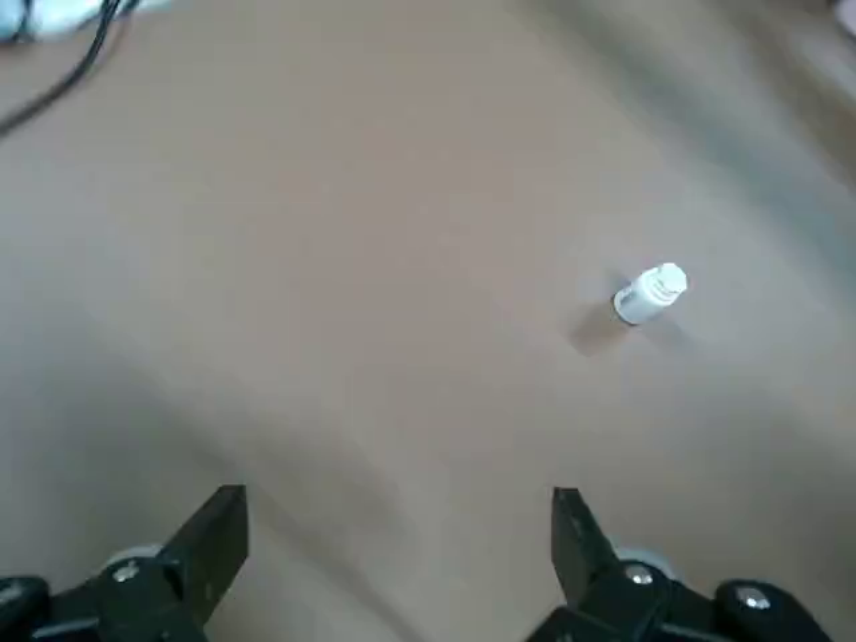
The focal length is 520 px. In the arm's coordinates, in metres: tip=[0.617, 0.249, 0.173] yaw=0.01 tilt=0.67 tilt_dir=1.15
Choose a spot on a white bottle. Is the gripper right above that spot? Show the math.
White bottle: at (658, 286)
Spot straight below the gripper: (330, 541)
Gap right in the picture ≈ 0.235 m
Gap up in the picture ≈ 0.192 m
Picture right, in the arm's axes = (cos(yaw), sin(yaw)) = (cos(0.01), sin(0.01)) = (1.000, 0.010)
Picture up, in the arm's axes = (-sin(yaw), cos(yaw)) = (-0.010, 1.000)
Move = gap right * picture right + gap up * picture up = 0.235 * (1.000, 0.010) + 0.192 * (-0.010, 1.000) = (0.233, 0.194) m
Goal = tip + move = (0.617, 0.249) + (0.233, 0.194) = (0.850, 0.443) m
Distance to move = sqrt(0.233^2 + 0.194^2) = 0.303 m
Lined up (within 0.02 m)? 0.303 >= 0.02, so no
